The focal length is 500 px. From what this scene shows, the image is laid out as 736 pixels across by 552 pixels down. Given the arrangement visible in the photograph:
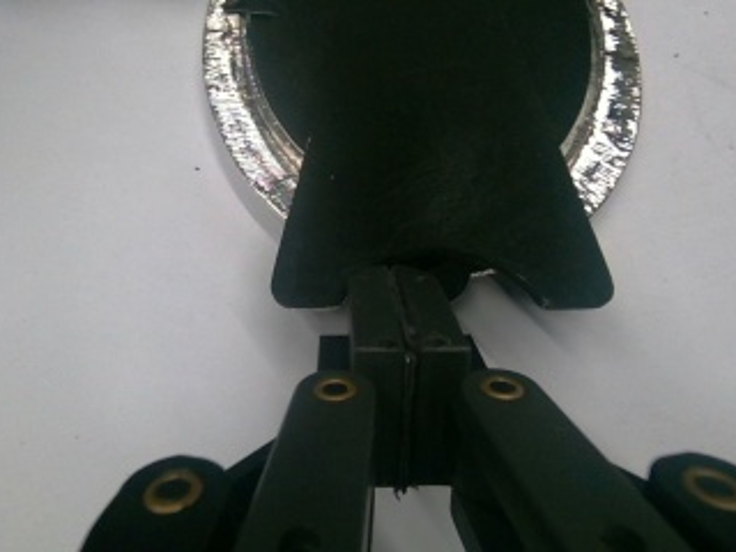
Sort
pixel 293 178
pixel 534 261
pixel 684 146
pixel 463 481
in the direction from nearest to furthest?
pixel 463 481 < pixel 534 261 < pixel 293 178 < pixel 684 146

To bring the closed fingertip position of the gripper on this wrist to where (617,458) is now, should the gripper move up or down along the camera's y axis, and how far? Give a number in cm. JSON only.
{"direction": "down", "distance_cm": 3.1}

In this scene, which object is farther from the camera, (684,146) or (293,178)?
(684,146)

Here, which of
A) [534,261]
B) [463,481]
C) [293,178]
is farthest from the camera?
[293,178]

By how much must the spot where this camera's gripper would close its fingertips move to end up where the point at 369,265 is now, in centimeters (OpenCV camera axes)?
(-0.3, -0.8, -1.6)

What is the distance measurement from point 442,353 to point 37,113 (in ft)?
0.452

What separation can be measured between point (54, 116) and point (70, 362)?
0.076 meters

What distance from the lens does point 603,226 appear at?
0.421ft

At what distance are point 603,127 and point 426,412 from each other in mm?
103

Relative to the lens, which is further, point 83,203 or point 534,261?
point 83,203

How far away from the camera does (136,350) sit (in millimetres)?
109

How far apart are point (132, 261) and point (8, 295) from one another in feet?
0.097

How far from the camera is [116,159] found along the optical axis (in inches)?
5.22

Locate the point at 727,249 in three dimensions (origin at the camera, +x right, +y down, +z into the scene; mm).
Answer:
(88, -6, 126)

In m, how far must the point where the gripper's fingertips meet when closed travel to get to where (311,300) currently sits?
0.023

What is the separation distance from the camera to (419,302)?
3.38 inches

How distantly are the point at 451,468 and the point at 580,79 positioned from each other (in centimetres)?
11.3

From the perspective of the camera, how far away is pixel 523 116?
0.115 meters

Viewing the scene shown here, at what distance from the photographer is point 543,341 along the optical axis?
0.376 ft

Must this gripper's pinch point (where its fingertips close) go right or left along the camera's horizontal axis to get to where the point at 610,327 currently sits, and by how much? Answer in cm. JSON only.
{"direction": "right", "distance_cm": 5.2}

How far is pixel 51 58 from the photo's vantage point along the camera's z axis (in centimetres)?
14.9

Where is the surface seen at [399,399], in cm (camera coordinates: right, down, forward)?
(0.5, 1.8, 7.5)

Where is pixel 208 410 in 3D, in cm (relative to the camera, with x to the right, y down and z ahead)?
(-3.4, 2.9, 10.4)

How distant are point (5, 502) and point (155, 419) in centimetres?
3.2

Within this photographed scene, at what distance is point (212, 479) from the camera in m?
0.056

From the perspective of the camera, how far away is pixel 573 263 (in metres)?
0.094
